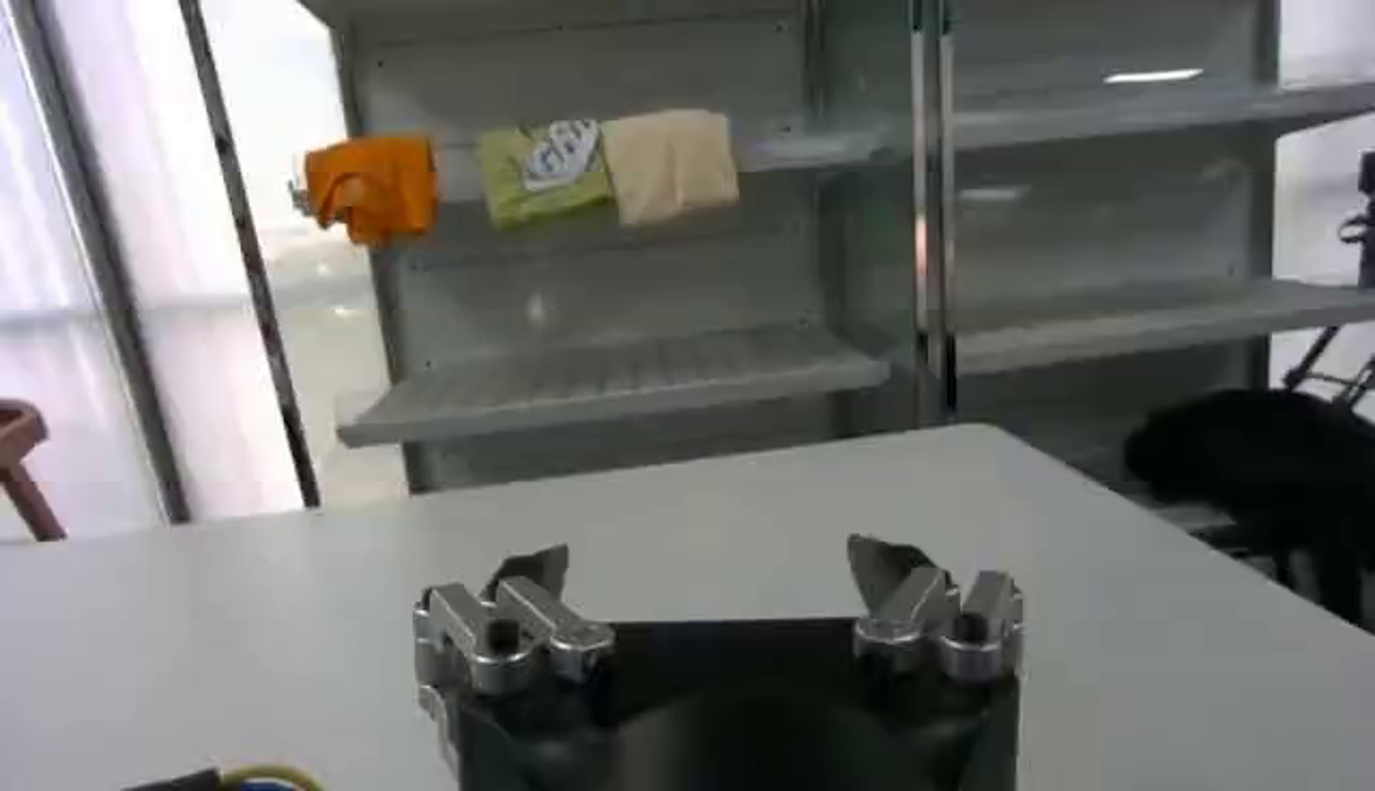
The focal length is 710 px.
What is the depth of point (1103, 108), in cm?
114.1
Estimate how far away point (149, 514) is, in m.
1.778
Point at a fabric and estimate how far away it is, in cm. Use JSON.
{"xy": [546, 179], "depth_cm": 106.9}
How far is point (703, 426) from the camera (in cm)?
153.0
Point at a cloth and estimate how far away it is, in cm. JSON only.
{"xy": [671, 160], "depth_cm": 108.3}
